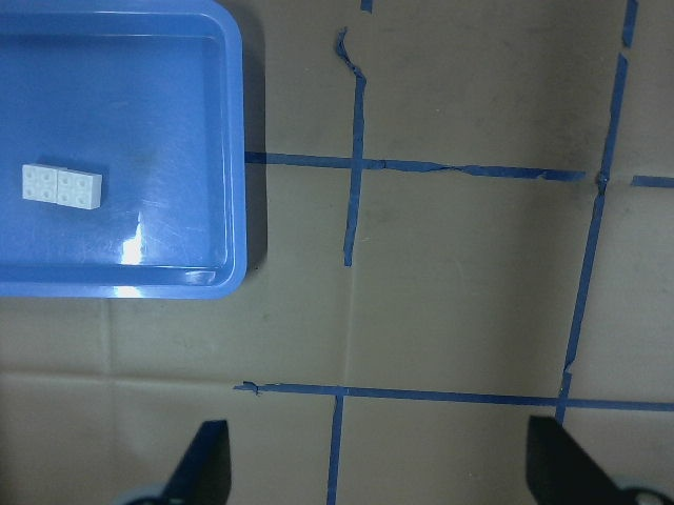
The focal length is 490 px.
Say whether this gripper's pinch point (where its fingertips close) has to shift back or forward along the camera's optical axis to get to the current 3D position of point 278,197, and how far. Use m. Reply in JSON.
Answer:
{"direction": "forward", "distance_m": 0.314}

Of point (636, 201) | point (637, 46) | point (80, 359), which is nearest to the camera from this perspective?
point (637, 46)

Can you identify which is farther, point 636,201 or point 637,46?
point 636,201

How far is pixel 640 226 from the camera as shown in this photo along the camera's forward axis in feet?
1.582

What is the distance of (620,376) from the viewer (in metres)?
0.518

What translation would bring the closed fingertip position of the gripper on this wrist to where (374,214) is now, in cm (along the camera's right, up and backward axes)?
(2.0, 9.5, -31.8)

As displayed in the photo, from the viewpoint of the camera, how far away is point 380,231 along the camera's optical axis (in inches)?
18.98

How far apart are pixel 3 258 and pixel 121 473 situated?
0.266 meters

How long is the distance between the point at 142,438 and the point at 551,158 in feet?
1.696

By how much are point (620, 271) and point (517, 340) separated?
0.124 metres

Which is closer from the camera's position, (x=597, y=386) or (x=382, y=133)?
(x=382, y=133)

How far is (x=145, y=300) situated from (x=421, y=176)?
305 mm

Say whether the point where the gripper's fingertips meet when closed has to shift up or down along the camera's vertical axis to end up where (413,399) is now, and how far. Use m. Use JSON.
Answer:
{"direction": "down", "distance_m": 0.101}

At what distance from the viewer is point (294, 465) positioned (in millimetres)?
540

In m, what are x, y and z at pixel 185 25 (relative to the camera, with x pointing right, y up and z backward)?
(-0.138, 0.196, -0.425)

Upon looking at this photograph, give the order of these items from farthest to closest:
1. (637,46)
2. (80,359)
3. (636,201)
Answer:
(80,359)
(636,201)
(637,46)

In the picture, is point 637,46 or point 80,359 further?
point 80,359

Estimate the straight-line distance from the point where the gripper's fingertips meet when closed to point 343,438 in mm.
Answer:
401

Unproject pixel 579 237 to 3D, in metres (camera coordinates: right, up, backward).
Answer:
(0.235, 0.012, -0.484)

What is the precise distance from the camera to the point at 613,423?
530mm

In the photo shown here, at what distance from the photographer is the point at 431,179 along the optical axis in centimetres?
47.0

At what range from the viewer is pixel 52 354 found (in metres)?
0.511

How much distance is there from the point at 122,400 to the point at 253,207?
0.257 m

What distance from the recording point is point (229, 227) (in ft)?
1.517

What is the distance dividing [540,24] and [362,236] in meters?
0.252

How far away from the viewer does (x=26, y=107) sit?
455 millimetres

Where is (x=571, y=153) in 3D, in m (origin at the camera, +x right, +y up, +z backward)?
(0.218, 0.092, -0.466)
